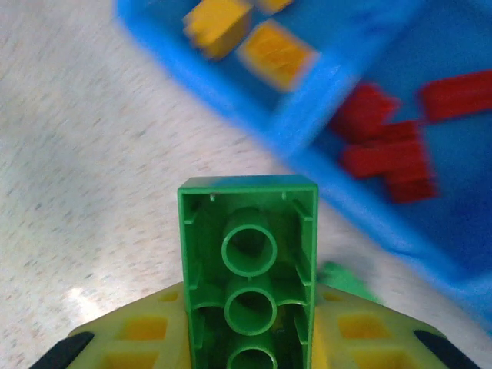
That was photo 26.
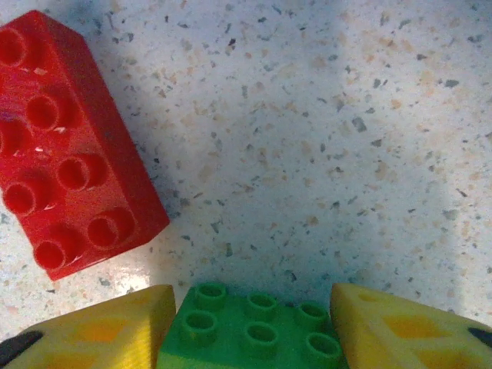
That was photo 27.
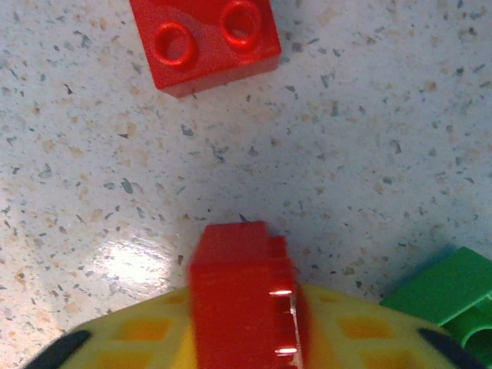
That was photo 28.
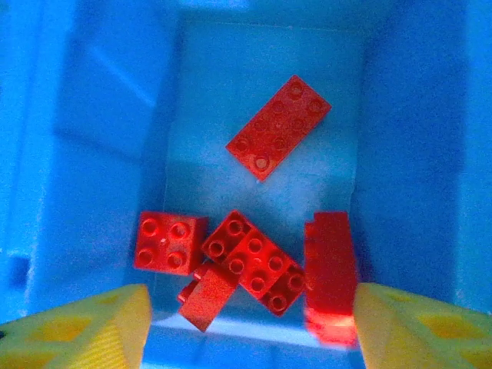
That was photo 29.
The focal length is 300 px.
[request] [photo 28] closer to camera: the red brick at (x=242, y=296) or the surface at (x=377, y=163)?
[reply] the red brick at (x=242, y=296)
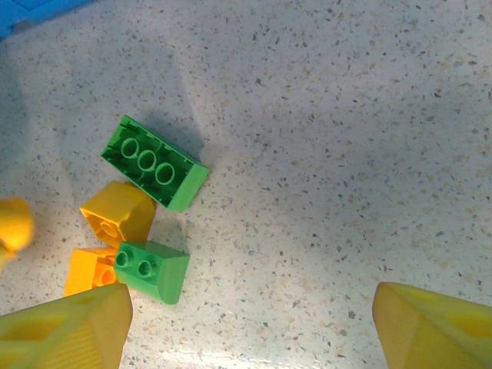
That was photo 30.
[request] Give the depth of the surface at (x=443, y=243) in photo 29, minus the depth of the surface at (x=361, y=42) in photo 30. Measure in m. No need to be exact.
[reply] -0.07 meters
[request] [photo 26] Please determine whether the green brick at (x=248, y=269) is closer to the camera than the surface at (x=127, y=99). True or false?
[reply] true
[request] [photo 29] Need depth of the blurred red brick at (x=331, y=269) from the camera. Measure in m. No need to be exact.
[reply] about 0.16 meters
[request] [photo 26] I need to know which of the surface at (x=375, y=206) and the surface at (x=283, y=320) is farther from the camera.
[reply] the surface at (x=375, y=206)
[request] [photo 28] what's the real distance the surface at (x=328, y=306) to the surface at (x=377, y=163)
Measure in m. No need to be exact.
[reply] about 0.05 meters
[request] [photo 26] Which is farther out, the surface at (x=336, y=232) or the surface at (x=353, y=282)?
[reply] the surface at (x=336, y=232)
